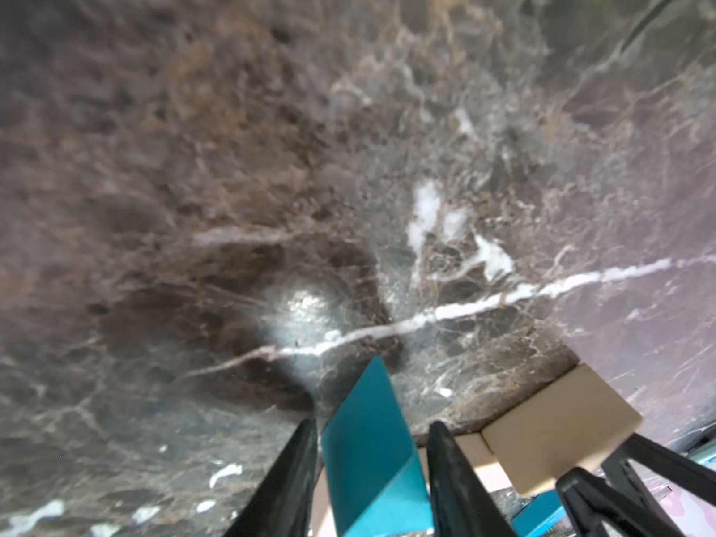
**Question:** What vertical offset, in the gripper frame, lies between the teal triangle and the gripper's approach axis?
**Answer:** down 0.4 cm

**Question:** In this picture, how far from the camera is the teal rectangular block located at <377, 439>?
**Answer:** roughly 8.4 cm

